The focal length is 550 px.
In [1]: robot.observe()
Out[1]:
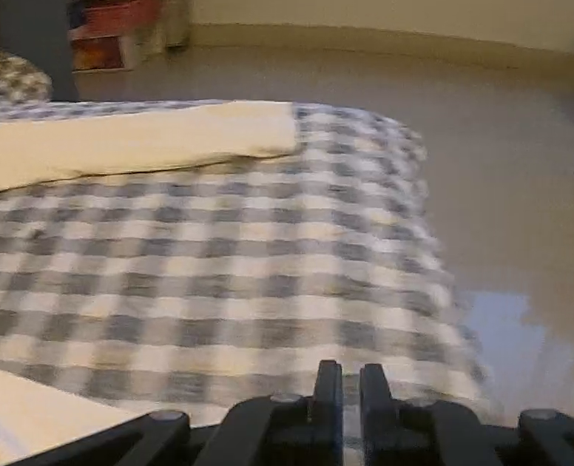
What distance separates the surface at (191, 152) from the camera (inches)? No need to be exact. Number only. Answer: 14
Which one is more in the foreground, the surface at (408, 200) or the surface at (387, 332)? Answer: surface at (387, 332)
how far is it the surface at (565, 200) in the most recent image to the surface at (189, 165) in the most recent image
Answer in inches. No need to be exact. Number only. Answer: 40
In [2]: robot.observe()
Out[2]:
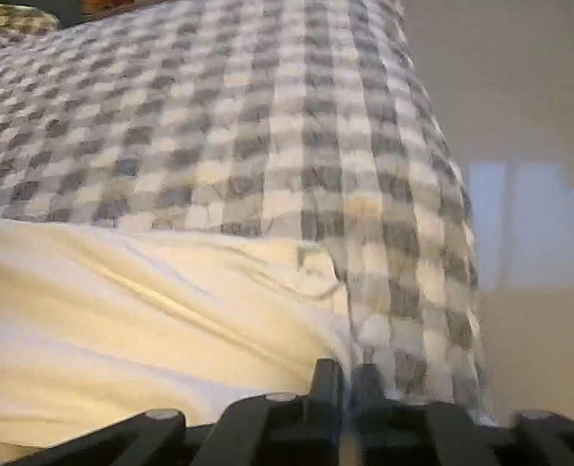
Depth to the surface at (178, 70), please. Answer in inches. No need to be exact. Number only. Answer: 14
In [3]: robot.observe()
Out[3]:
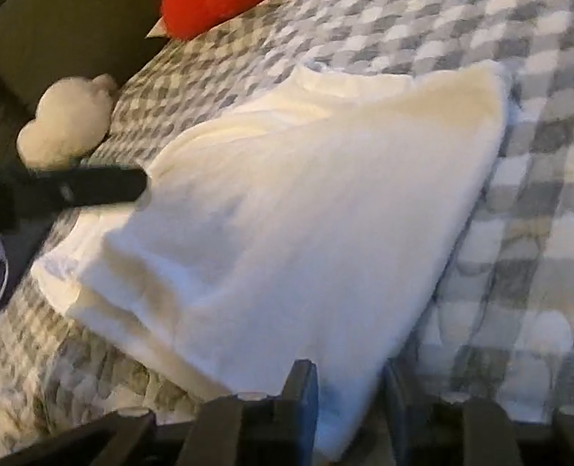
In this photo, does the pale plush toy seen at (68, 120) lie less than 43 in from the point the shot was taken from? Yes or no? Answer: yes
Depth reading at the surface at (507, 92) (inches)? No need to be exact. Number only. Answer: 8
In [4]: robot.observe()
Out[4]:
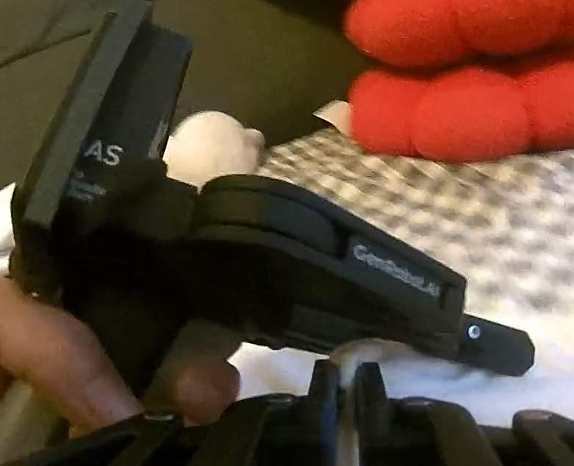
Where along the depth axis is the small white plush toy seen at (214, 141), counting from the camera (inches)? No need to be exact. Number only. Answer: 25
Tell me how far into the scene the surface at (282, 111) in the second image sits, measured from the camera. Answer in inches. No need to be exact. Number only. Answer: 11
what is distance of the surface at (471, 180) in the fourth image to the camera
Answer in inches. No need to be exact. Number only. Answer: 21
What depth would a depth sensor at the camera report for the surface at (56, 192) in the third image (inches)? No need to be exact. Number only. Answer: 8
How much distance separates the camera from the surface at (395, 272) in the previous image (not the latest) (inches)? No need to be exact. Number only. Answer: 7
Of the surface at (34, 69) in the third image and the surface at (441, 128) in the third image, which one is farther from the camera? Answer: surface at (34, 69) in the third image
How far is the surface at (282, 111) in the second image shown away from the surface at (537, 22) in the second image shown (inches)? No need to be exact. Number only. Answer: 48
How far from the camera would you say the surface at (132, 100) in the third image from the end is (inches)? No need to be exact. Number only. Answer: 13
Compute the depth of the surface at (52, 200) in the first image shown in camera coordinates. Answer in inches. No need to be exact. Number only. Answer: 13
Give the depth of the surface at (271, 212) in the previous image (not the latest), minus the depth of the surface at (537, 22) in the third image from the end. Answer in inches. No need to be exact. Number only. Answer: -39
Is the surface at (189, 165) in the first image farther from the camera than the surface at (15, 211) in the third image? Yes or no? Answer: yes
